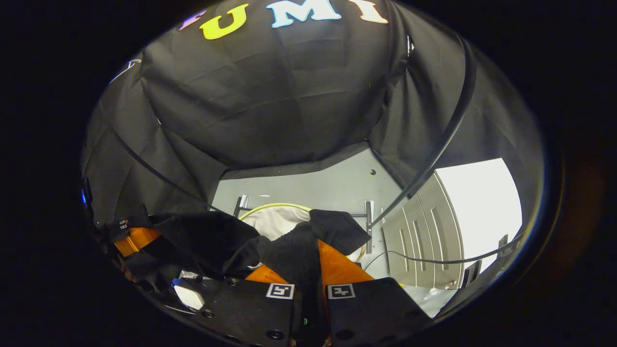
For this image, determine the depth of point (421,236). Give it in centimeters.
32.8 centimeters

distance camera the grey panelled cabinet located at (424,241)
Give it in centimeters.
30.5 centimeters

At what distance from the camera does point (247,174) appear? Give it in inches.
40.2 inches

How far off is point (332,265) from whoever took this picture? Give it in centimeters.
10.0 centimeters

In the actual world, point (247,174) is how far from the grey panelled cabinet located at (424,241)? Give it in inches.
41.9 inches

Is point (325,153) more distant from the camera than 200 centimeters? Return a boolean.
False

